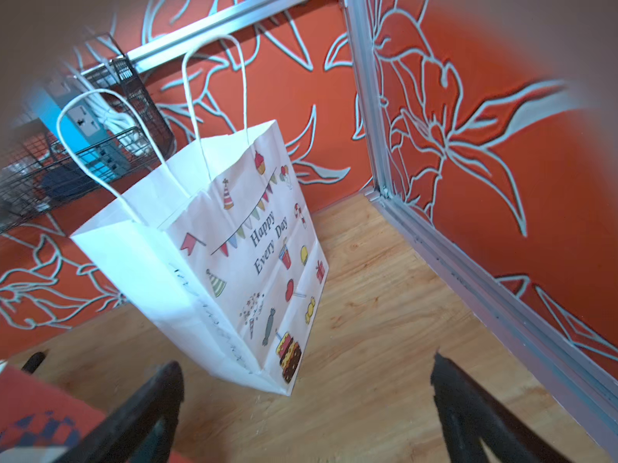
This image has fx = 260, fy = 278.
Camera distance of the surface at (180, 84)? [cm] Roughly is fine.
Depth: 47 centimeters.

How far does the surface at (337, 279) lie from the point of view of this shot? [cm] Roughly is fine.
47 centimeters, roughly.

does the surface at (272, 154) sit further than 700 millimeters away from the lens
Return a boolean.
False

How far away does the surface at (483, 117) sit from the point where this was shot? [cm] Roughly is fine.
I'd estimate 31 centimeters.

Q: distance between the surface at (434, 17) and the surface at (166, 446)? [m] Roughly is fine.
Looks like 0.44 meters.

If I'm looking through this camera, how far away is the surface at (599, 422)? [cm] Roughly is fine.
That's 26 centimeters.

